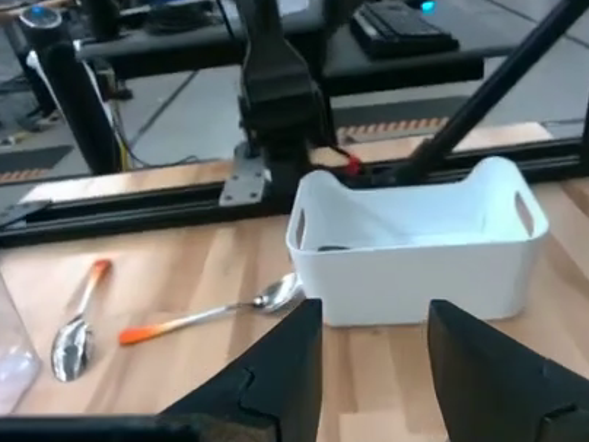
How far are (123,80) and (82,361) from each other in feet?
2.16

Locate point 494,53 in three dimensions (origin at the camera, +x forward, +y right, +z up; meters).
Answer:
(0.817, 0.356, 0.298)

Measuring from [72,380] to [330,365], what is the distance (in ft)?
0.68

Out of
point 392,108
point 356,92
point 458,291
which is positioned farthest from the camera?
point 392,108

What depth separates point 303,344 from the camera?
7.9cm

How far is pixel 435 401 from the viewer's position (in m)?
0.31

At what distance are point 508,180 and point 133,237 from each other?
1.363ft

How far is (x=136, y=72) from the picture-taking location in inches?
35.42

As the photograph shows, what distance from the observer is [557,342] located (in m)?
0.33

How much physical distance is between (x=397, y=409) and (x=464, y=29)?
2.776 feet

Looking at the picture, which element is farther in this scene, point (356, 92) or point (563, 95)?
point (563, 95)

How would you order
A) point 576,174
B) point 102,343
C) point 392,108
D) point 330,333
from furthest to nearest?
point 392,108
point 576,174
point 102,343
point 330,333

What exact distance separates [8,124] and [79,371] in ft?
14.50

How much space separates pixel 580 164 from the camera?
1.704 ft

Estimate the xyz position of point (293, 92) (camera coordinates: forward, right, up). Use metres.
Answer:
(0.467, 0.000, 0.125)

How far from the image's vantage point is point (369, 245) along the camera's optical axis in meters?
0.47

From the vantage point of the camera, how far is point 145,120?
371.9cm

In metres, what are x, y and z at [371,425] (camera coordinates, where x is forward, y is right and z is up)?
(0.304, 0.051, -0.135)

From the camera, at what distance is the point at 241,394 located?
63mm

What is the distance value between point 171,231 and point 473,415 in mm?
520

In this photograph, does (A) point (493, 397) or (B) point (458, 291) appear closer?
(A) point (493, 397)

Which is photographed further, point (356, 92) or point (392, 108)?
point (392, 108)

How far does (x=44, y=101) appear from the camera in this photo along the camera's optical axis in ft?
13.45
